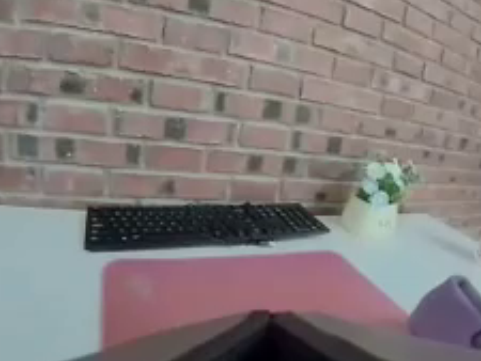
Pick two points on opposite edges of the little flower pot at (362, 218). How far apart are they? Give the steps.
Actual span ≈ 12.7 cm
Opposite edges: (342, 213), (397, 225)
Span in pixels = sqrt((397 - 342)^2 + (225 - 213)^2) = 56 px
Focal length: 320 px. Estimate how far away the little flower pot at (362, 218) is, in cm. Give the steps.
Depth = focal length * actual span / span in pixels = 320 * 12.7 / 56 = 72.6 cm
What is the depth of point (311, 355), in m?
0.082
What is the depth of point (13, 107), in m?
0.454
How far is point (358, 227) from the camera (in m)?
0.671
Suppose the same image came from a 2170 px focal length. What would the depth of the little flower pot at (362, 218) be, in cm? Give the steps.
Depth = focal length * actual span / span in pixels = 2170 * 12.7 / 56 = 492.1 cm
